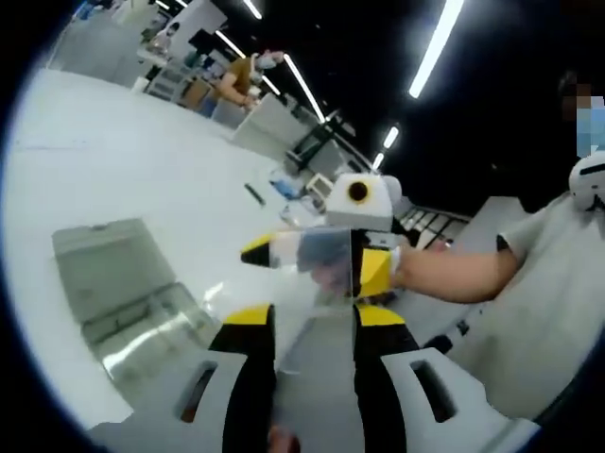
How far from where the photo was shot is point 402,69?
241.2 centimetres

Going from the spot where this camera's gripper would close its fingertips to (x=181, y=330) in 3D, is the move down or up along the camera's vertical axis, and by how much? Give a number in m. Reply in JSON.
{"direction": "down", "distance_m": 0.097}

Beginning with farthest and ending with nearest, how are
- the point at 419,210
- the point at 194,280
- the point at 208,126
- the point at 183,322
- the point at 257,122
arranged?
the point at 419,210 > the point at 257,122 > the point at 208,126 > the point at 194,280 > the point at 183,322

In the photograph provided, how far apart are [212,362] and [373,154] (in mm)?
6304

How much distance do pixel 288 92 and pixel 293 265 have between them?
19.233 feet

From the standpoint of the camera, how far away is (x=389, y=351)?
2.36 inches

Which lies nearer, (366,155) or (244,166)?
(244,166)

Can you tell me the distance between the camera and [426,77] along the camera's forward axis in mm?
1692

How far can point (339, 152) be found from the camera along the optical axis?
5718mm

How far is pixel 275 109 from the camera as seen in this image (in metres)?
1.114

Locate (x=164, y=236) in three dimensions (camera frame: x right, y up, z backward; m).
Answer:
(-0.260, -0.030, -0.288)

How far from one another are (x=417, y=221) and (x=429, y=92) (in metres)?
3.707

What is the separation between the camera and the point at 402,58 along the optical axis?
86.22 inches

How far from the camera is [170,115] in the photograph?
2.175 feet

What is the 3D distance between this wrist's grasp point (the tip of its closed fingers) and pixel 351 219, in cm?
12.1

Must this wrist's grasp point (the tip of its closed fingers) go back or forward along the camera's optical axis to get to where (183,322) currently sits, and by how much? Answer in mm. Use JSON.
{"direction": "forward", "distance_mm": 84}

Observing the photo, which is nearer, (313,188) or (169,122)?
(169,122)

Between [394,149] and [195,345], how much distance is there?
19.074 ft

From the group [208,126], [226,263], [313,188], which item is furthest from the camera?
[313,188]

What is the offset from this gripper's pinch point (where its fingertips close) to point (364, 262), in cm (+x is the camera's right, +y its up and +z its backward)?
(3.7, 2.2, -0.1)

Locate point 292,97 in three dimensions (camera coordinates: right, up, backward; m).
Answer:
(-0.520, 3.416, -4.868)

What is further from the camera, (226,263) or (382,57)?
(382,57)

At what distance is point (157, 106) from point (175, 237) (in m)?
0.792

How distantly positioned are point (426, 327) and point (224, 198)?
2.508 meters

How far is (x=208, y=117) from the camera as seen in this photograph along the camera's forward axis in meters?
1.185

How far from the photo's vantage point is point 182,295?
20.6cm

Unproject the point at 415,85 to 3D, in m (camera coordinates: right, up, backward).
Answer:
(1.394, 1.799, -1.972)
